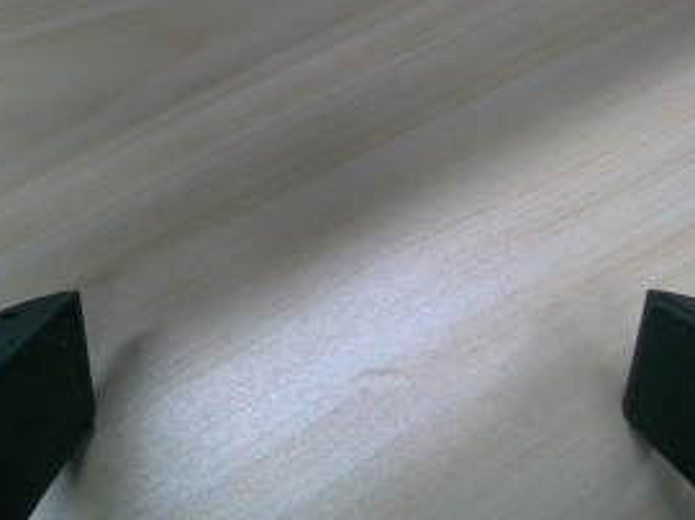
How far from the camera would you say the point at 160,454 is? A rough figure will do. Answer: Roughly 11 cm.
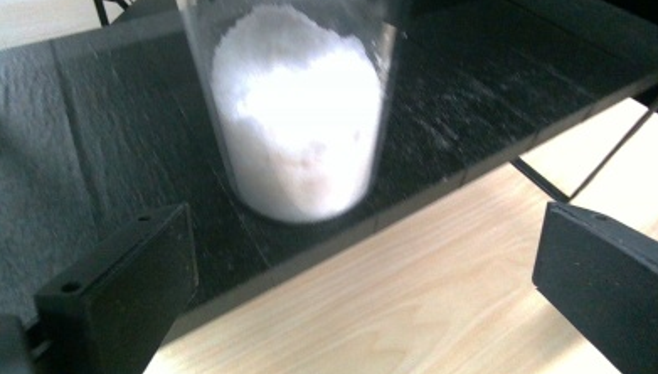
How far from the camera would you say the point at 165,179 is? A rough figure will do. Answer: Roughly 14 cm.
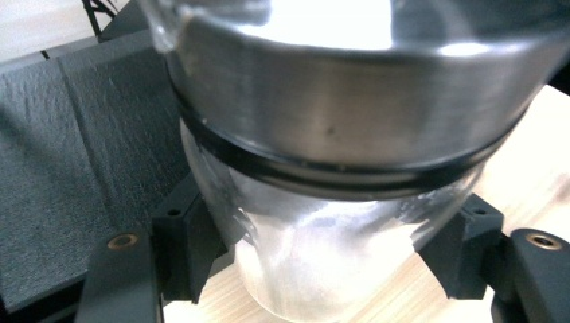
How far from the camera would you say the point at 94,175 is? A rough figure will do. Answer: Roughly 14 cm.
